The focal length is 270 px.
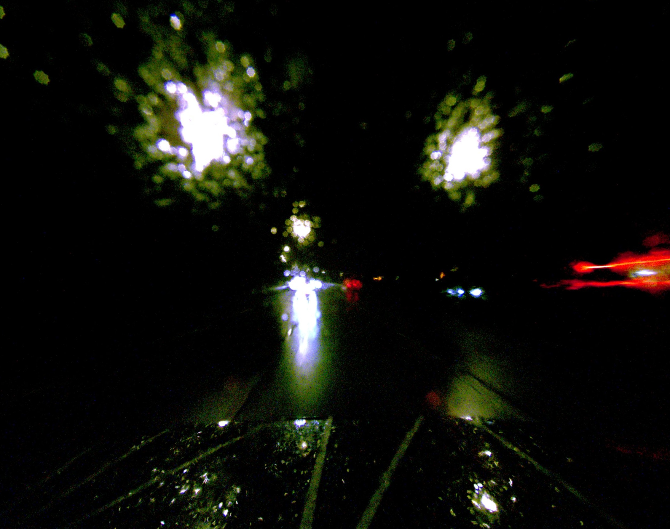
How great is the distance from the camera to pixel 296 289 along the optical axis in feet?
141

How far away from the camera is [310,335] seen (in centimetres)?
822

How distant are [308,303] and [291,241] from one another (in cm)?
1323

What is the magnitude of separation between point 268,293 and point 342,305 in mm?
16370

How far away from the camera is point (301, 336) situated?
8103 millimetres

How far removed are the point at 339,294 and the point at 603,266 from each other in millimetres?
22741

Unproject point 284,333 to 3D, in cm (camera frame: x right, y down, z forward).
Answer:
(-175, 226, 875)

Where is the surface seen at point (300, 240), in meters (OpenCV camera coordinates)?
(-4.17, -2.73, 30.52)

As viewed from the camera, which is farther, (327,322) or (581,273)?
(581,273)

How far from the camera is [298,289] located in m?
42.7

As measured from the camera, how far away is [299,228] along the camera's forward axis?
36.6 metres

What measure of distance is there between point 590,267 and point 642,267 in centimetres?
399

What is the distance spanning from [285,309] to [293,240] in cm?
1561

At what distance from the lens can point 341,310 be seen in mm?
14824

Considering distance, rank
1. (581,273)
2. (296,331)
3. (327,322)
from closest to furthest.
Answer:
(296,331), (327,322), (581,273)

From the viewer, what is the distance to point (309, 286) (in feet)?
128

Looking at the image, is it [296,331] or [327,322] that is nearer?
[296,331]

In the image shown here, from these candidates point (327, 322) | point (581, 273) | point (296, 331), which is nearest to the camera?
point (296, 331)

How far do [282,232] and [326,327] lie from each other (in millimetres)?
28655

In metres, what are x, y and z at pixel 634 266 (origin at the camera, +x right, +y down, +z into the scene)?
(20.78, 0.17, 19.34)

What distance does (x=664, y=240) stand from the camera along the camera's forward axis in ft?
37.4

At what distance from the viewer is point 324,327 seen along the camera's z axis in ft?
30.9
